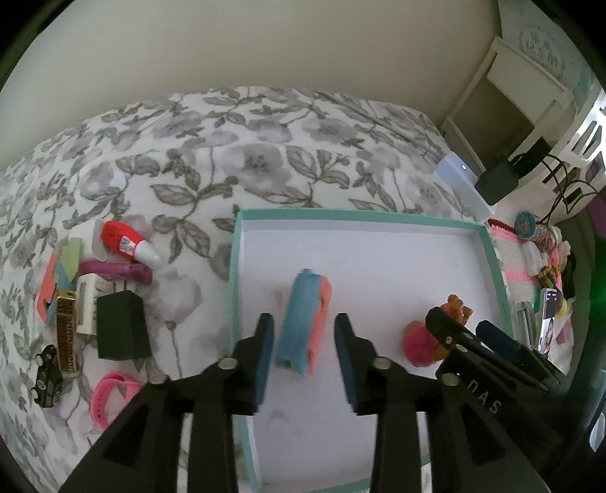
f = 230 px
Operator: The point at 382,281 is how far from the camera? Use millimeters. Answer in JSON.
Robot: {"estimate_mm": 205}
Operator: The point at 271,439 is how far from the camera? Use millimeters. Answer in JSON.
Robot: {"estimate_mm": 141}
Operator: The point at 419,286 is how far from the camera? Use millimeters. Answer in JSON.
Robot: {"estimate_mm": 211}
Operator: The point at 468,334 is how far from the camera? Use millimeters. Answer in JSON.
Robot: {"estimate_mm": 114}
Operator: The point at 194,380 is how far from the camera? Use millimeters. Answer in JSON.
Robot: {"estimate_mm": 71}
